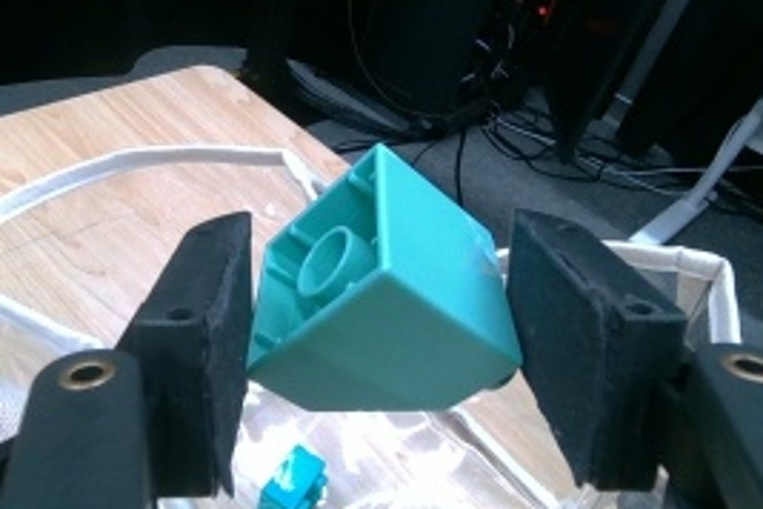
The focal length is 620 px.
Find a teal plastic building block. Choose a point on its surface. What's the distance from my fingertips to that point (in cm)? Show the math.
Where the fingertips would meet: at (379, 262), depth ≈ 11.2 cm
Teal plastic building block: at (292, 493), depth ≈ 30.1 cm
Forward = object depth - fingertip depth = 30.1 - 11.2 = 18.9 cm
Right of the fingertips ≈ -2.7 cm
Down from the fingertips ≈ 12.6 cm
Total distance = √(forward² + right² + down²) = √(18.9² + (-2.7)² + 12.6²) = 22.9 cm
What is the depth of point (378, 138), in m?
1.83
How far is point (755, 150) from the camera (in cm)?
185.2
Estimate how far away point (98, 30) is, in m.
1.44
